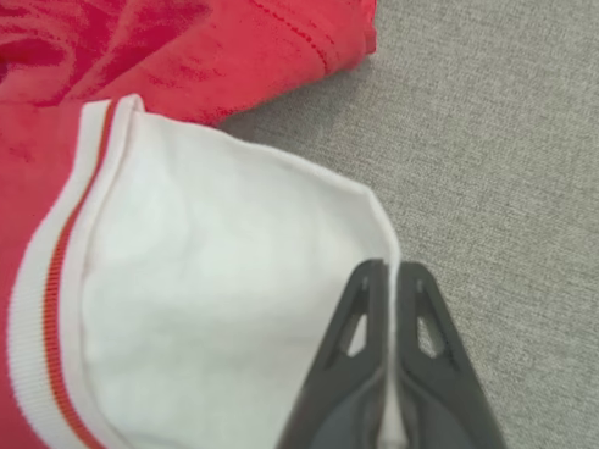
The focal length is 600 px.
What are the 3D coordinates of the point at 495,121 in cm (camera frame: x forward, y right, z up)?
(19.4, 6.6, 3.4)

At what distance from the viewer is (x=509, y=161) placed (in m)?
0.19

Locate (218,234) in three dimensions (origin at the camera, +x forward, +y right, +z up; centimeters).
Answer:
(13.8, -1.8, -0.2)

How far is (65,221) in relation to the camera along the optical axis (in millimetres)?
144

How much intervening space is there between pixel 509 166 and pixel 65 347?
0.449ft

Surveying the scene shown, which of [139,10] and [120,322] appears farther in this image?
[139,10]

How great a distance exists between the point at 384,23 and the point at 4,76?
0.13 m

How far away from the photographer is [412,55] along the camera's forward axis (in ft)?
0.67

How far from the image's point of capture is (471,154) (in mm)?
190

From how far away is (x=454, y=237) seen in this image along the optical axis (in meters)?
0.18

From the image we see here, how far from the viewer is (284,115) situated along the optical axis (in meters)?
0.20

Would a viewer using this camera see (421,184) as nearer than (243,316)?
No

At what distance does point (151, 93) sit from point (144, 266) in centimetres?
5.4

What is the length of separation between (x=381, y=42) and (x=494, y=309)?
10.0 cm

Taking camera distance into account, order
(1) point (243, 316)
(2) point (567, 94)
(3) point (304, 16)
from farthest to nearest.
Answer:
1. (2) point (567, 94)
2. (3) point (304, 16)
3. (1) point (243, 316)

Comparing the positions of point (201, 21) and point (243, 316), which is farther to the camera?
point (201, 21)

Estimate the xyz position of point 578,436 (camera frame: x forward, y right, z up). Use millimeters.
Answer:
(159, 78, -59)

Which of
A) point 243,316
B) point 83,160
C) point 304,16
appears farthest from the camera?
point 304,16

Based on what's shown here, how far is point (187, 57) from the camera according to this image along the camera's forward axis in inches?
6.62

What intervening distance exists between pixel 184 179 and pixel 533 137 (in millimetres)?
115

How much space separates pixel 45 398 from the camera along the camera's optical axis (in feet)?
0.44

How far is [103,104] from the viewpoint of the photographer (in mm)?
159

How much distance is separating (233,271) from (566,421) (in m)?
0.10
